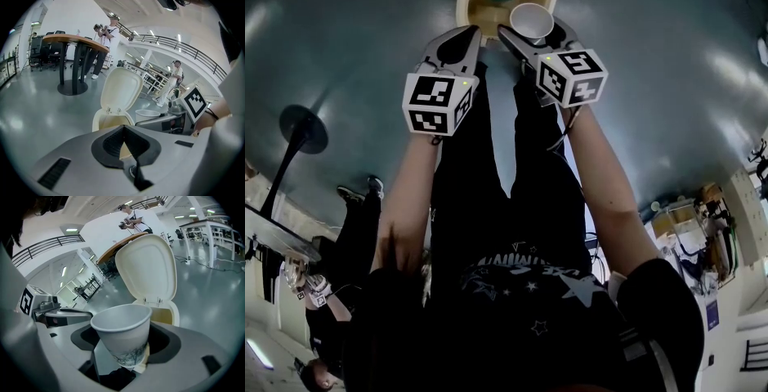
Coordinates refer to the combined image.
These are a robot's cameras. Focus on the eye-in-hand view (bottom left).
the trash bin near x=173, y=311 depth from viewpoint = 16 cm.
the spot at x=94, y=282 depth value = 319 cm.
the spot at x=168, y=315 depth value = 19 cm.
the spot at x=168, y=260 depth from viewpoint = 11 cm.
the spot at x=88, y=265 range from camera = 270 cm.
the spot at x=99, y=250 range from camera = 274 cm.
